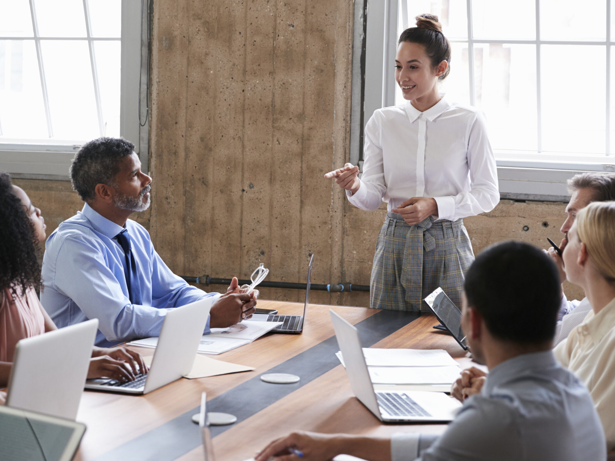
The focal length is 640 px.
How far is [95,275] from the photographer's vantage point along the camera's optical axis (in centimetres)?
210

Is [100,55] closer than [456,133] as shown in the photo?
No

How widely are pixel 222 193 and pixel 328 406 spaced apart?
261cm

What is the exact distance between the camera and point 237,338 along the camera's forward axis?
2.11 m

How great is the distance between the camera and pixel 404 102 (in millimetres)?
3870

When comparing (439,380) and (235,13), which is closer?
(439,380)

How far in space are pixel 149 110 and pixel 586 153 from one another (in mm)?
2686

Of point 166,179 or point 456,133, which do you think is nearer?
point 456,133

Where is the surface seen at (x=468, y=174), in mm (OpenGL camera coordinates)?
(712, 246, -2838)

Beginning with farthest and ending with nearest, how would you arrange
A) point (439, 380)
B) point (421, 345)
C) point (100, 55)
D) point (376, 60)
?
point (100, 55) → point (376, 60) → point (421, 345) → point (439, 380)

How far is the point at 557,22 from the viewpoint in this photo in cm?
370

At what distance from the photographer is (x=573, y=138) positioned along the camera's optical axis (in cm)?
384

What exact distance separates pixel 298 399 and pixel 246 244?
249 cm

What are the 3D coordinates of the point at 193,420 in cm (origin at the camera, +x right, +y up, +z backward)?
(-25, -41, -140)

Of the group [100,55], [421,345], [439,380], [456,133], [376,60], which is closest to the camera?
[439,380]

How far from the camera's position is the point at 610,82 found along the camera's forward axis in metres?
3.71

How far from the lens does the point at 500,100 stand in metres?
3.89

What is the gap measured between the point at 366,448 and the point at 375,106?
2832 millimetres

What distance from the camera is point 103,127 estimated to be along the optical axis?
4433 mm

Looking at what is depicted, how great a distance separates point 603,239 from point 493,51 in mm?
2715

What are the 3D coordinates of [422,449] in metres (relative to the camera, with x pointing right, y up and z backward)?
(0.21, -0.40, -1.18)

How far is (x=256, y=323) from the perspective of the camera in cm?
232

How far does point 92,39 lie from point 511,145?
286cm
